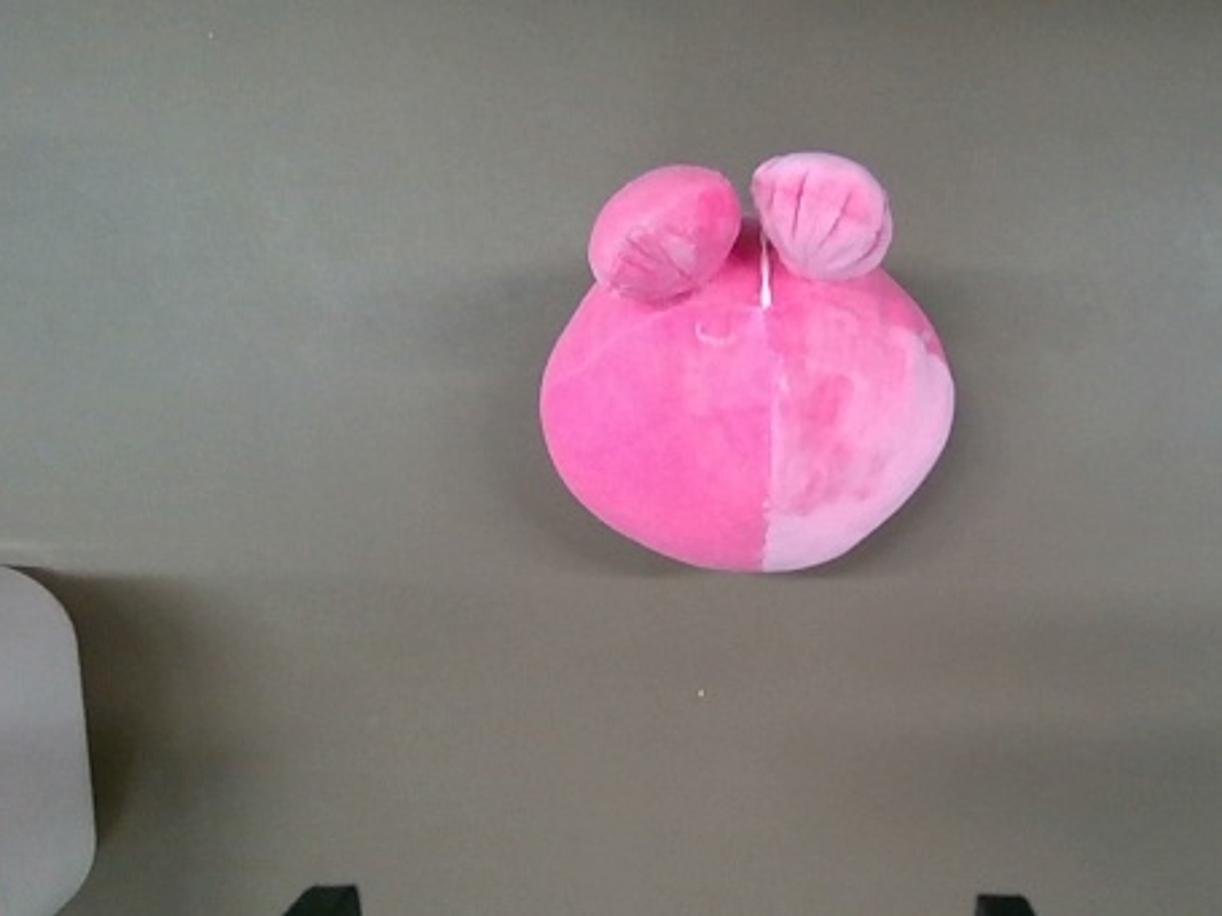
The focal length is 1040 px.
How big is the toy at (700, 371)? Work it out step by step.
Physical size ≈ 17.7 cm
Edges: (543, 388), (941, 346)
Size in pixels = √((941 − 543)² + (388 − 346)²) = 400 px
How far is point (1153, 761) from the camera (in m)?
0.58
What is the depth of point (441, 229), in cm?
53.5
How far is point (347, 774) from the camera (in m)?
0.57
